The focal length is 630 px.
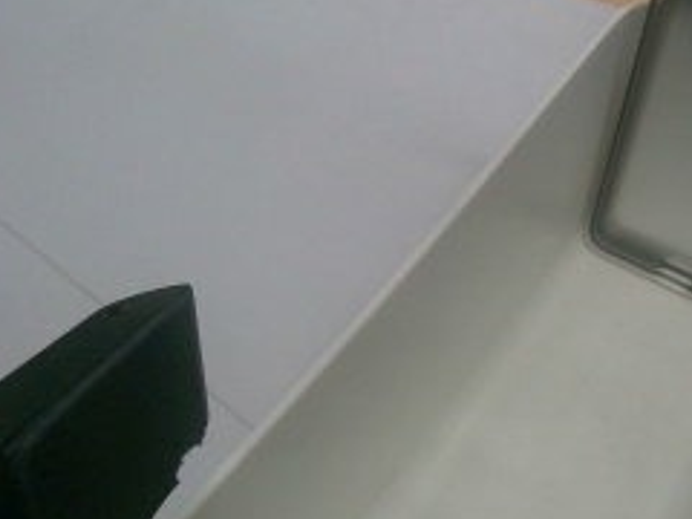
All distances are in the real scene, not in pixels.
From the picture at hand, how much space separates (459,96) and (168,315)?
0.278 metres

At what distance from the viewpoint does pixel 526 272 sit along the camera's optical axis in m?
0.229

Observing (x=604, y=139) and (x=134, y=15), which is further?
(x=134, y=15)

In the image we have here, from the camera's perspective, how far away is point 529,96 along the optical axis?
322 millimetres

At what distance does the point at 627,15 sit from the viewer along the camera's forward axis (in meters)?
0.196

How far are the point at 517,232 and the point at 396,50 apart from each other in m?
0.198

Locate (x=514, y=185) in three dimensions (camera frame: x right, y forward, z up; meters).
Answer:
(0.052, 0.187, 0.023)

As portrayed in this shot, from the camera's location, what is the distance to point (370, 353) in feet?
0.540

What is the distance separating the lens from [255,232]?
1.024 feet

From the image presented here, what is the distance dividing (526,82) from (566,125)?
0.474 feet

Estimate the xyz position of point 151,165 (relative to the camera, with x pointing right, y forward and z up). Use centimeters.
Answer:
(-10.1, 35.7, 5.0)

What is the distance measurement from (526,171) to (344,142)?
158mm

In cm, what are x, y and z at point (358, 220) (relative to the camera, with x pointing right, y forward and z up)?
(0.7, 30.2, 1.8)

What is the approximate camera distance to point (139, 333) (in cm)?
7.9

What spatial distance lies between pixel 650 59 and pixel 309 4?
262 millimetres

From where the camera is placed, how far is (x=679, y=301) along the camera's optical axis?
0.756 ft

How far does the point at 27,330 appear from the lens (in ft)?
1.021

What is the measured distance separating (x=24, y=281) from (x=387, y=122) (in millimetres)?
194

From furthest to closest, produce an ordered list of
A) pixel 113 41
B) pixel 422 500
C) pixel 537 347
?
1. pixel 113 41
2. pixel 537 347
3. pixel 422 500

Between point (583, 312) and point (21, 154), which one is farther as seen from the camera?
point (21, 154)

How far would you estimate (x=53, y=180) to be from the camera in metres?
0.368

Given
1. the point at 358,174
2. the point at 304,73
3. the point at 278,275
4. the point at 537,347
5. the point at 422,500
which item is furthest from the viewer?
the point at 304,73

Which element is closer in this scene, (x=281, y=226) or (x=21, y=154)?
(x=281, y=226)
